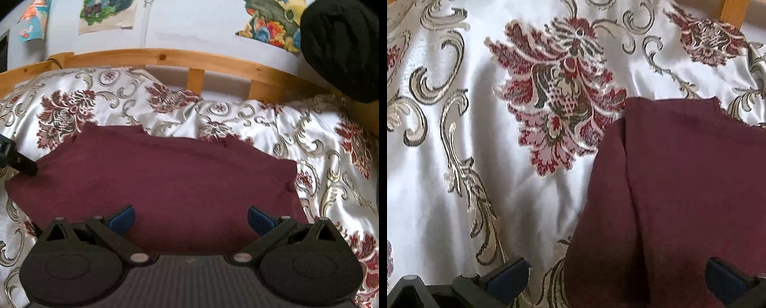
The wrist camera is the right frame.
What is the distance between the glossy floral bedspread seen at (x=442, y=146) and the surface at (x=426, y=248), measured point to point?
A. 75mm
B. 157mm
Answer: A
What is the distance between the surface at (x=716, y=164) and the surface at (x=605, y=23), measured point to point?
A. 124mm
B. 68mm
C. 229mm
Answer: C
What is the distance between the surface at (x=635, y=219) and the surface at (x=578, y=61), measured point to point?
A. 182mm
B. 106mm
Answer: A
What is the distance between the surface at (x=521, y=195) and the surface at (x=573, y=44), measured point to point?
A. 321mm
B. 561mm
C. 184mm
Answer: C
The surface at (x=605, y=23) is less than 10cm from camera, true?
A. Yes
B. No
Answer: B
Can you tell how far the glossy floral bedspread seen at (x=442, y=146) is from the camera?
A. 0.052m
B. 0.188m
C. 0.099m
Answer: B
